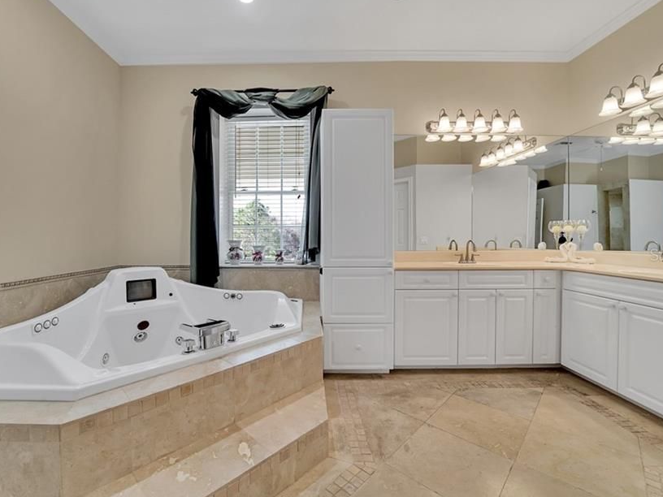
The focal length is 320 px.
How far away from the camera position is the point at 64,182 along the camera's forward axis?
6.82 ft

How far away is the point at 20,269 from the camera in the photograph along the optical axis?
68.2 inches

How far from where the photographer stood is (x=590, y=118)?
2.90m

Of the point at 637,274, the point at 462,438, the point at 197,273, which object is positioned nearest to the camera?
the point at 462,438

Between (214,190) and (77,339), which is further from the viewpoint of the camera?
(214,190)

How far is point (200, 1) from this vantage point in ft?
7.14

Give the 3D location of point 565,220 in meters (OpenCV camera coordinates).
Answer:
(1.99, -0.24, 2.96)

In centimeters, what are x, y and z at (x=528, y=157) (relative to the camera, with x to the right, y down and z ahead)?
(171, -80, 302)

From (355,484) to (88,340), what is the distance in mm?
1648

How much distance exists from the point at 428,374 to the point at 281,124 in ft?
8.05

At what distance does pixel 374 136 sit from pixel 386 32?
0.90 meters

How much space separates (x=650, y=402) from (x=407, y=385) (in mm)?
1320

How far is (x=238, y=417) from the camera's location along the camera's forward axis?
138cm

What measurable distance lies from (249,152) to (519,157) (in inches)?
94.9

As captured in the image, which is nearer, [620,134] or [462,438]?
[462,438]

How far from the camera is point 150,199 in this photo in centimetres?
275

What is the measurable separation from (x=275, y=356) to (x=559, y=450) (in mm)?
1484

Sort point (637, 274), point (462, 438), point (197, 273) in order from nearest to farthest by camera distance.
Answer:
point (462, 438), point (637, 274), point (197, 273)

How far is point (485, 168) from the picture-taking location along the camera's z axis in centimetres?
299

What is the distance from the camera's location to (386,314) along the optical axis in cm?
247

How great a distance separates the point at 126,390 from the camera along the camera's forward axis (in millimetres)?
1114

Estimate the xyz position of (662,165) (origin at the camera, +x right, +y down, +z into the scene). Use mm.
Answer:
(2208, -556, 2384)
